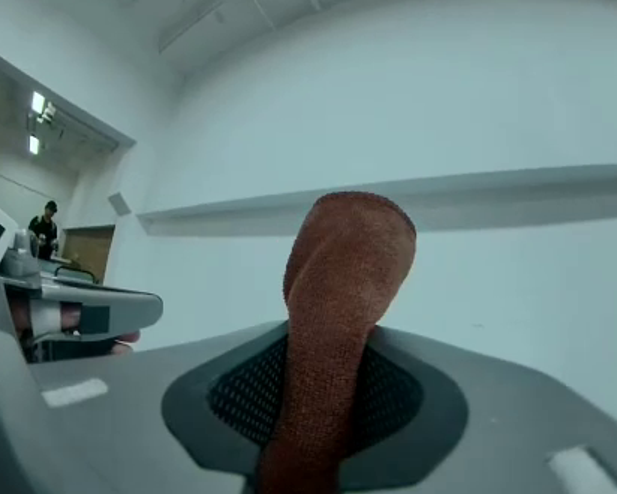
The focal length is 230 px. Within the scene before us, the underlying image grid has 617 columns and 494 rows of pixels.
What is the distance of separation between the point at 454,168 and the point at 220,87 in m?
1.679

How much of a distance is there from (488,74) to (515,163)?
16.91 inches

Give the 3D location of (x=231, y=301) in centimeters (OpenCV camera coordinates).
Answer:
(-38.4, 27.7, 111.5)

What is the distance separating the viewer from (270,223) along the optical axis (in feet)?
3.614

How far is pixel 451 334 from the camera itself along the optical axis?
2.198 ft

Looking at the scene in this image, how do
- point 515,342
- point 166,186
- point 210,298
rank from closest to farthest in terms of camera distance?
point 515,342 → point 210,298 → point 166,186

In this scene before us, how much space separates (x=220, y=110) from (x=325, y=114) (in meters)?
0.855

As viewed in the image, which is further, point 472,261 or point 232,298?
point 232,298

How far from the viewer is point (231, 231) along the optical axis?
3.991 ft

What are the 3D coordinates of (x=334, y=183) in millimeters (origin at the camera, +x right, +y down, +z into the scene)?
(96, -235, 807)

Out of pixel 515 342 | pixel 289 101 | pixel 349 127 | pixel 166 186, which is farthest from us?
pixel 166 186

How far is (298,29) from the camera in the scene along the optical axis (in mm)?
1161

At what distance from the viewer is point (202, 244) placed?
130.8cm

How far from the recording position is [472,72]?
60.5cm

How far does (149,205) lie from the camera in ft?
4.821

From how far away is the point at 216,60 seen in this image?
161.3 centimetres

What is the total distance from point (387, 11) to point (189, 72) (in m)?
1.985

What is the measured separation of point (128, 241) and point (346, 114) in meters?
1.784

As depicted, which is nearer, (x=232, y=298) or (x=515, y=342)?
(x=515, y=342)

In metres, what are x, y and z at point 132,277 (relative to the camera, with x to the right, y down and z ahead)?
(-1.352, 0.273, 1.540)

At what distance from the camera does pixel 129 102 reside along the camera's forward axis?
145.4cm

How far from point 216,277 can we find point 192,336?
374mm

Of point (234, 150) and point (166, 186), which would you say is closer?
point (234, 150)
